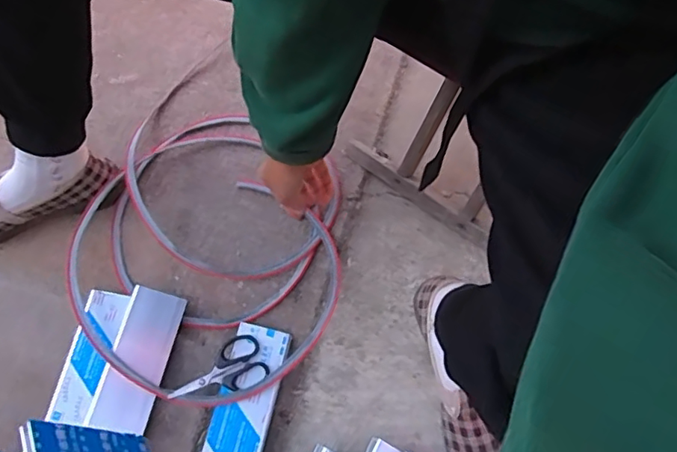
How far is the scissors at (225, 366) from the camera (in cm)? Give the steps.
Opposite edges: (168, 395), (259, 352)
Real size across the line of sight ≈ 12.0 cm
Size in the image = √((259 − 168)² + (395 − 352)²) = 101 px
Focal length ≈ 550 px
Distance from the camera = focal length × real size ÷ size in the image = 550 × 12.0 ÷ 101 = 65.3 cm
